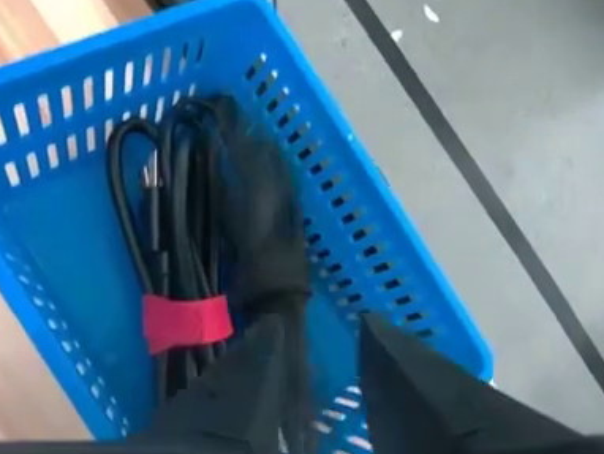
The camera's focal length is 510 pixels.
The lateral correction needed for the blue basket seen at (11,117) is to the left.
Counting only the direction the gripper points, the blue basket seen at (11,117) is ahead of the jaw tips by 0.05 m.
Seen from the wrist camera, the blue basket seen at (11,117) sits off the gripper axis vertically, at 0.04 m up.
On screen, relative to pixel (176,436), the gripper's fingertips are higher.
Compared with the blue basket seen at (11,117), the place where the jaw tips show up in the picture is lower.
